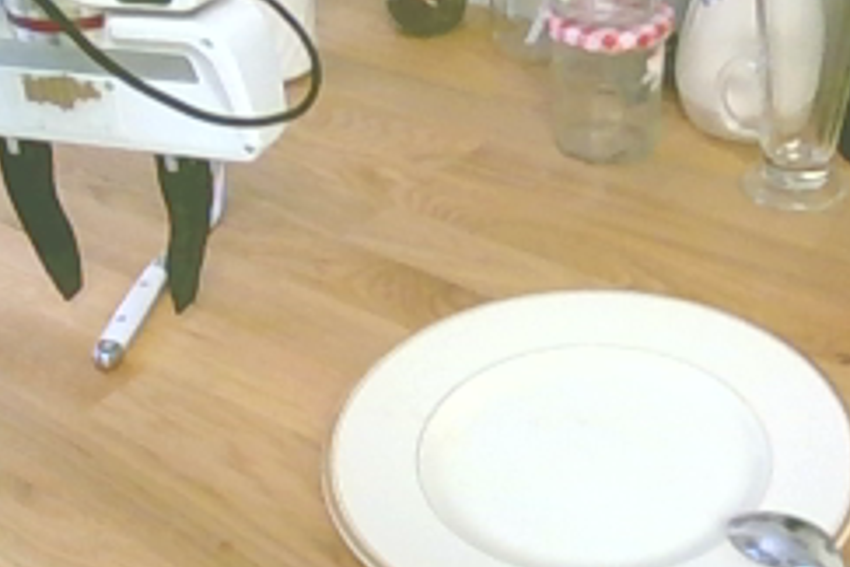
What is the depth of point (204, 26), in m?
0.636
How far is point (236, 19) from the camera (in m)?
0.652
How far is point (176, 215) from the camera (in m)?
0.715
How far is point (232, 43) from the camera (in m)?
0.645
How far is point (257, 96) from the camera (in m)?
0.665
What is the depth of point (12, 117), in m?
0.700
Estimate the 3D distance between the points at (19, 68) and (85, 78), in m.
0.037
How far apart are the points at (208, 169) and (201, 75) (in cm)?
6.7
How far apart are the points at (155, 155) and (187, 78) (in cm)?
5.4
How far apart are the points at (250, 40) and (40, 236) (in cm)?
18.0
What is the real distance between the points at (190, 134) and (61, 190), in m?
0.115
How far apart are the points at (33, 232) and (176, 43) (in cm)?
16.0
